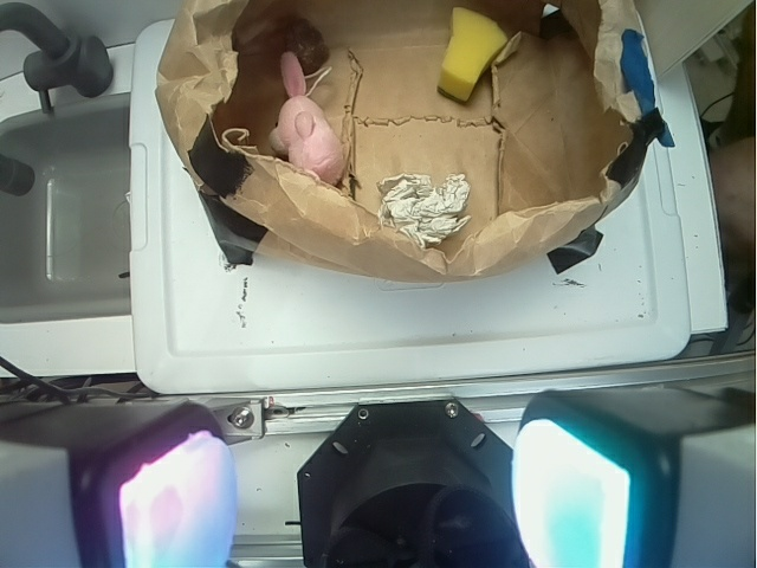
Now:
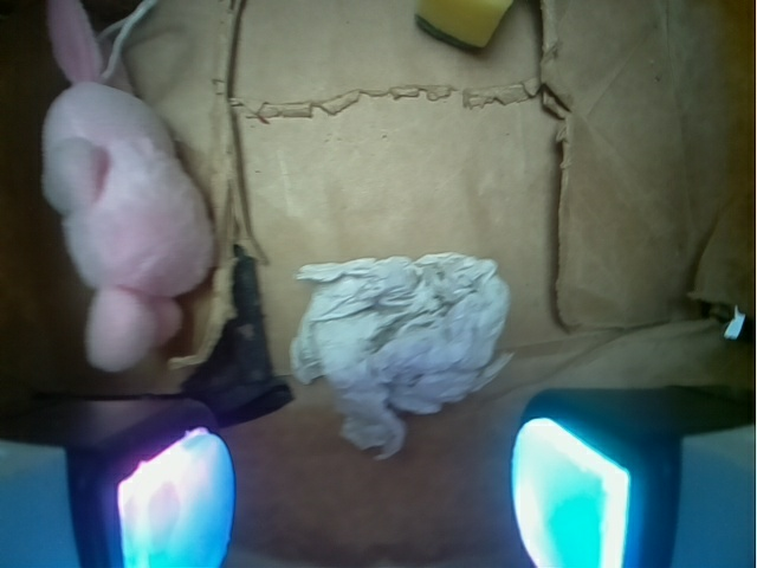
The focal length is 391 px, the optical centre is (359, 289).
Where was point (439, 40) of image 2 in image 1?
[447, 98]
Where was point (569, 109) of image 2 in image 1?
[504, 128]
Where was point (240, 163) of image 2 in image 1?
[353, 142]
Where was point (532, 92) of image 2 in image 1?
[489, 121]
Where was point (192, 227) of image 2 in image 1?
[341, 154]
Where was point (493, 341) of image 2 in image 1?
[463, 200]
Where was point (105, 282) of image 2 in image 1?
[308, 165]
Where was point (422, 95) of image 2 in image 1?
[438, 120]
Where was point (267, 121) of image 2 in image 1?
[367, 125]
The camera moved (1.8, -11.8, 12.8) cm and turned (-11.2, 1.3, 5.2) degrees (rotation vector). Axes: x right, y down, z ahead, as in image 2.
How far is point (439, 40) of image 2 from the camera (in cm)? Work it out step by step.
Same point in image 1: (447, 98)
Lens distortion: too large to triangulate
Depth by eye ≈ 12.6 cm
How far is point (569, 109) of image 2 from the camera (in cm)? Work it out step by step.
Same point in image 1: (504, 128)
Lens distortion: too large to triangulate
Depth by eye ≈ 12.6 cm
